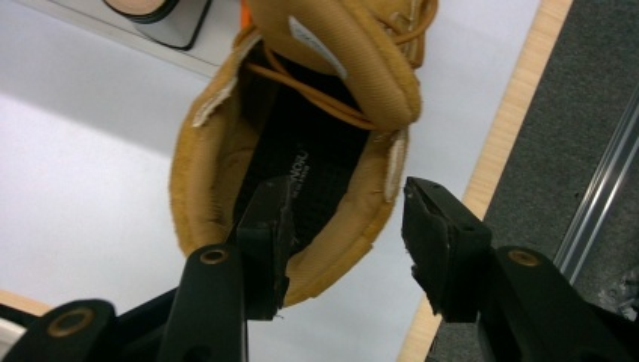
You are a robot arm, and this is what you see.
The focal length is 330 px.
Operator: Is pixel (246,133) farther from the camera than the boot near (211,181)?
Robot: yes
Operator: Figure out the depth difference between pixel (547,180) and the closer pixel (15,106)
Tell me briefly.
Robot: 62.5 cm farther.
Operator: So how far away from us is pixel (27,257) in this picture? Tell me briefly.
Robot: Looks like 28.4 cm.
